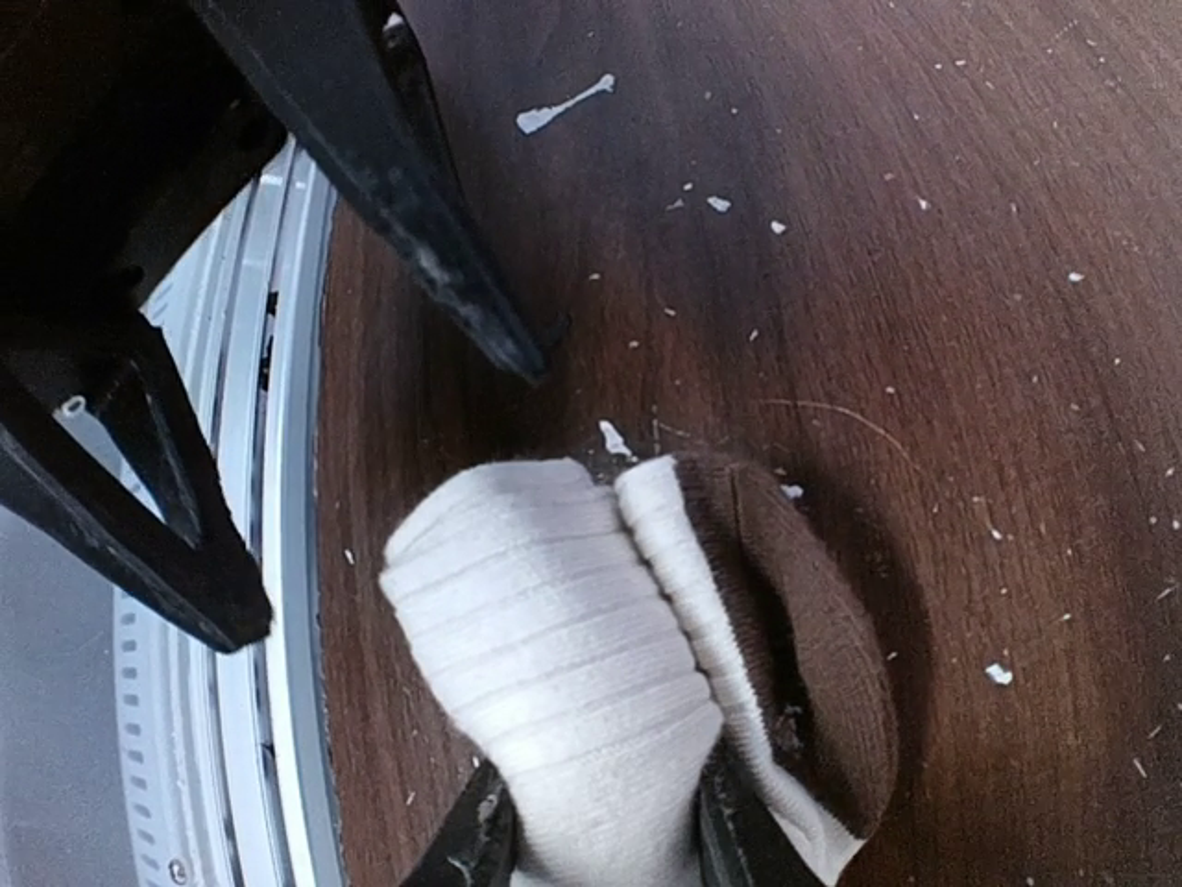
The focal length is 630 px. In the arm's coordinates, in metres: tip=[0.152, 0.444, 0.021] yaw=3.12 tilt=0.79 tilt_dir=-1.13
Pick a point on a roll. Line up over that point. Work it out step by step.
Roll: pixel (554, 647)
Where the gripper would land: (609, 775)
Offset right in the image ≈ 0.005 m, after correcting for the viewing angle (in raw pixels, the point is left of the landing spot)
Offset up in the image ≈ 0.023 m
Image right, in the arm's axes = (cos(yaw), sin(yaw)) = (cos(3.12), sin(3.12)) = (-1.000, 0.022)
Image up, in the arm's axes = (-sin(yaw), cos(yaw)) = (-0.022, -1.000)
Move = offset right × image right + offset up × image up = 0.005 × (-1.000, 0.022) + 0.023 × (-0.022, -1.000) = (-0.006, -0.023) m
Target = tip + move = (0.152, 0.444) + (-0.006, -0.023) = (0.146, 0.421) m
Length of the move = √((-0.006)² + (-0.023)²) = 0.024 m
Lined up already (within 0.02 m)? 0.024 ≥ 0.02, so no
